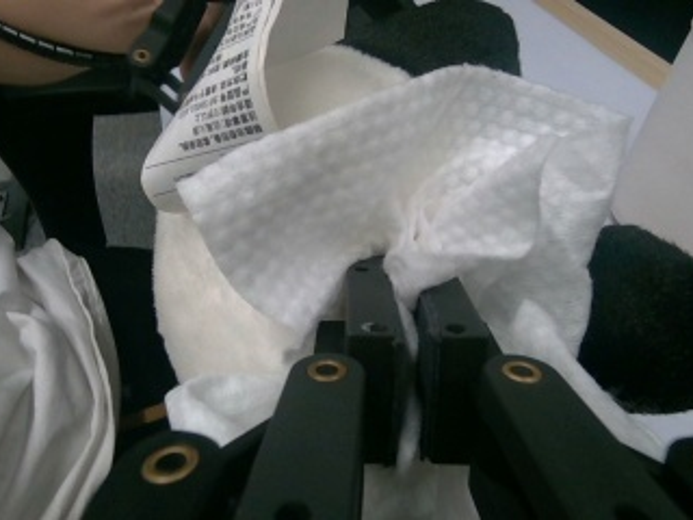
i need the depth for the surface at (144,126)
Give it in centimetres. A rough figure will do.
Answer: 166 centimetres
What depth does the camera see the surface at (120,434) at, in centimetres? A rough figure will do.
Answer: 37 centimetres
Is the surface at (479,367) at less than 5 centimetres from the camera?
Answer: no
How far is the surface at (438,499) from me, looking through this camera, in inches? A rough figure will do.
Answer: 3 inches
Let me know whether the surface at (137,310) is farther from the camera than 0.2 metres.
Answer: yes
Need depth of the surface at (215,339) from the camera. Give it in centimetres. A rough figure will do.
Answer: 13 centimetres
